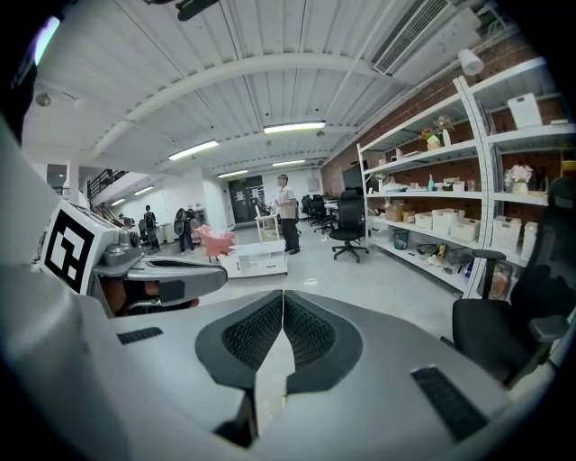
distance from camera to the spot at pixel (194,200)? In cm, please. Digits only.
442.9
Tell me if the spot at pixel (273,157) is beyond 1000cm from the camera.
nope
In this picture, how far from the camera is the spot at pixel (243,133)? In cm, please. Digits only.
289.4
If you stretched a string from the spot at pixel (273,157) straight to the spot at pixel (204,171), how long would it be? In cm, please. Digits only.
267.1
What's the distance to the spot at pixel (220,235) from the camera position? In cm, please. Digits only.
252.5
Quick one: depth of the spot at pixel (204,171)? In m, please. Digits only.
4.469
